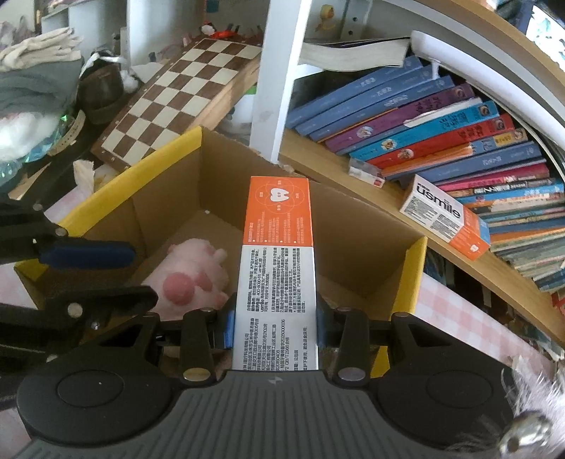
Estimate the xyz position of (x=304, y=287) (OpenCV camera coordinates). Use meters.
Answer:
(0.015, 0.024, 0.122)

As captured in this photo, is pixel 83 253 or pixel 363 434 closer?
pixel 363 434

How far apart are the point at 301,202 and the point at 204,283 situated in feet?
0.323

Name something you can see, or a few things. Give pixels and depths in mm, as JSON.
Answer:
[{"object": "counter", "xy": [470, 318], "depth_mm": 289}, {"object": "open cardboard box", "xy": [406, 244], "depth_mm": 208}, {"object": "pink plush paw", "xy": [188, 281], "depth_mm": 181}, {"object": "wooden shelf", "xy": [353, 183], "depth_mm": 353}]

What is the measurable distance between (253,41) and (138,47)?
1.064 feet

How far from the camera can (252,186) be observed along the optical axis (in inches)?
6.26

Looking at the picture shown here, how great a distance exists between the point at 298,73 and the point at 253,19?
37.9 centimetres

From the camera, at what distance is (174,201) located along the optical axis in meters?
0.266

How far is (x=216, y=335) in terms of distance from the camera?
0.096 metres

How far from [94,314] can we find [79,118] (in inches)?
15.97

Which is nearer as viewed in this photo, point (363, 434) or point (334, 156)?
point (363, 434)

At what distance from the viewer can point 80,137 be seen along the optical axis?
328mm

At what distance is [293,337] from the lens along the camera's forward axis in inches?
4.27

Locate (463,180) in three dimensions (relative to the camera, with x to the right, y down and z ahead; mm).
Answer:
(273, -78, 300)

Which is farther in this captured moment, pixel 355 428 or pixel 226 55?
pixel 226 55

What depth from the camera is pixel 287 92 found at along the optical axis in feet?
0.937

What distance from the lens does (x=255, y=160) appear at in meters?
0.236

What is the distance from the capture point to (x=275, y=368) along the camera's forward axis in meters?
0.100
